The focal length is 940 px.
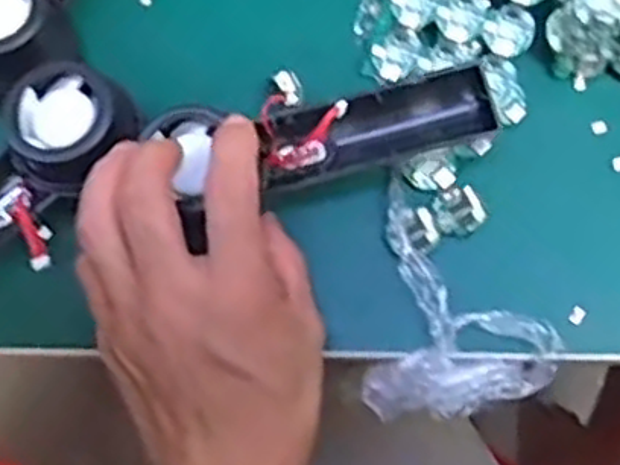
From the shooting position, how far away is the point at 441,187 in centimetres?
43.1

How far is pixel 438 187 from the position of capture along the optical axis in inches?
16.98

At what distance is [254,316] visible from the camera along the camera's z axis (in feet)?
1.13

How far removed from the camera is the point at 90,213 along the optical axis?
1.199 feet

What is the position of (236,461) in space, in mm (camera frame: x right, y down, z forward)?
(-26, 83, 360)

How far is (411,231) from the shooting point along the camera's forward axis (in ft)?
1.39

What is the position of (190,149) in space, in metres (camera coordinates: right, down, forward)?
(-0.050, -0.036, 0.400)

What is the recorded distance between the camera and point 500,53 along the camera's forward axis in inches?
16.98

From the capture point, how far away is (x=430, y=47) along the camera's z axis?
438 mm

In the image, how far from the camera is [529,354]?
41.5 centimetres

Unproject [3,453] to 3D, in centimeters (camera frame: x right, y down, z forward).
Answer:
(-32.7, 23.3, 106.7)

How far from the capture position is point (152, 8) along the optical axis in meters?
0.47
